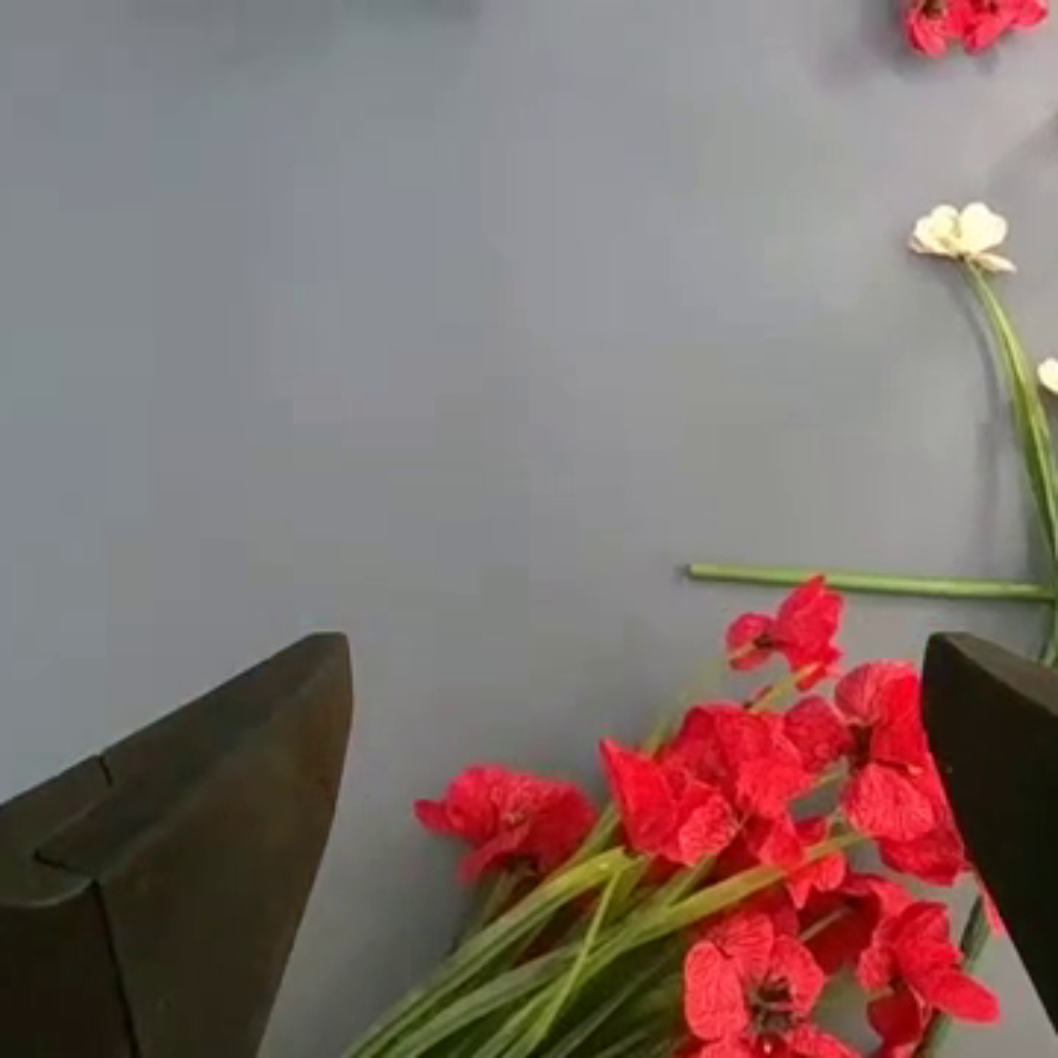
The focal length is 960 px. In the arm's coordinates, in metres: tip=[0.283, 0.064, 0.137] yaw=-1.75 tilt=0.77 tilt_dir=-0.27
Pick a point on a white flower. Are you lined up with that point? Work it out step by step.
White flower: at (959, 233)
Spot straight below the gripper: (571, 804)
Gap right in the image ~ 0.136 m
Gap up in the image ~ 0.193 m
Image right, in the arm's axes = (cos(yaw), sin(yaw)) = (cos(-1.75), sin(-1.75)) = (-0.178, -0.984)
Image up, in the arm's axes = (-sin(yaw), cos(yaw)) = (0.984, -0.178)
Move = gap right * image right + gap up * image up = 0.136 * (-0.178, -0.984) + 0.193 * (0.984, -0.178) = (0.166, -0.168) m
Target = tip + move = (0.283, 0.064) + (0.166, -0.168) = (0.449, -0.104) m
Length of the move = sqrt(0.166**2 + (-0.168)**2) = 0.236 m
Lined up (within 0.02 m)? 0.236 >= 0.02, so no
